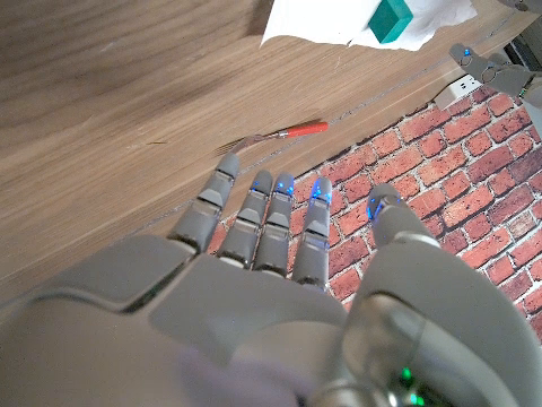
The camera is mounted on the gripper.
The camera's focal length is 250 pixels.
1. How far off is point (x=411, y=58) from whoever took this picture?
~387 mm.
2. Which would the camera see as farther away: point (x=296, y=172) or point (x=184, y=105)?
Point (x=296, y=172).
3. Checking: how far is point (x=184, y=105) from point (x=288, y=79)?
~111 mm.
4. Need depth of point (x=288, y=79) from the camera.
~270 mm.
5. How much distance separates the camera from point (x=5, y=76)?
~143 mm.
